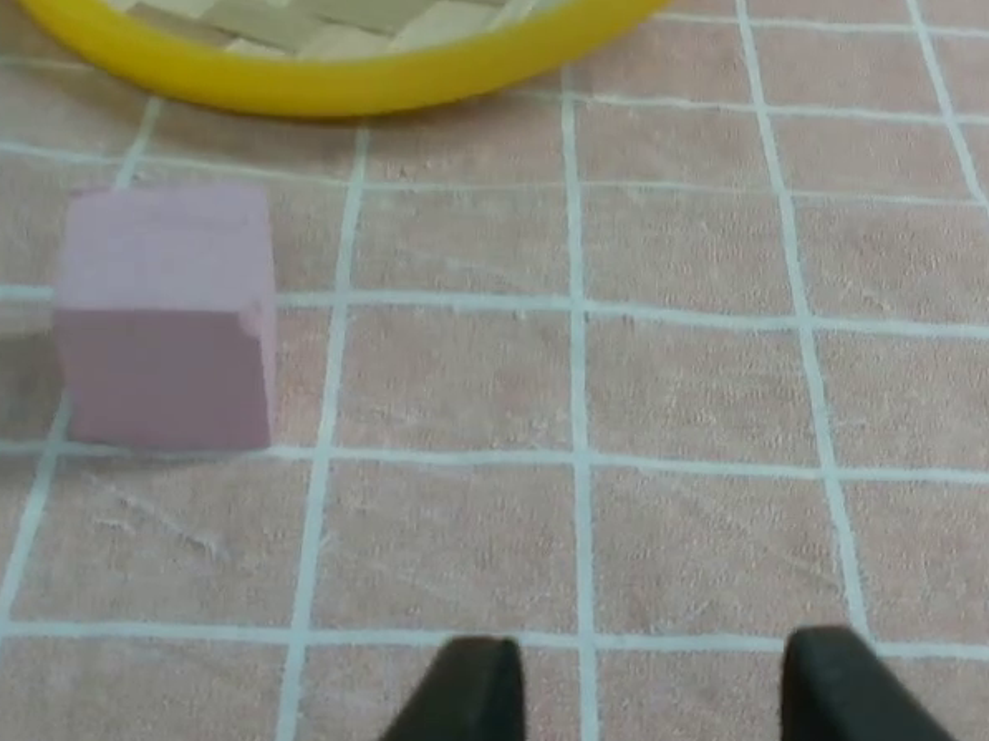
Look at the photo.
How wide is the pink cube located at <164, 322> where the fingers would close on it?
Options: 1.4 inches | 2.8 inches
1.4 inches
